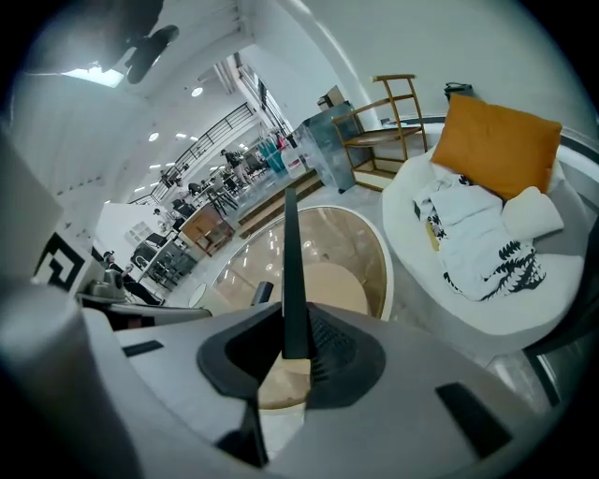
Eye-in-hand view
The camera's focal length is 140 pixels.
From the lens, pixel 262,221 is about 1.95 metres away.
Seen from the camera, pixel 360,117 lies at a depth of 1.07 metres.
Along the camera's viewing axis, pixel 220,203 is 2.87 metres out.
Pixel 274,211 has a depth from the camera of 1.92 metres.
The photo places pixel 314,136 at a depth of 1.11 metres.
As for pixel 190,253 and pixel 360,198, the farther away is pixel 190,253.
In the real scene, pixel 274,211 and pixel 220,203 are separated by 1.74 metres, point to point.
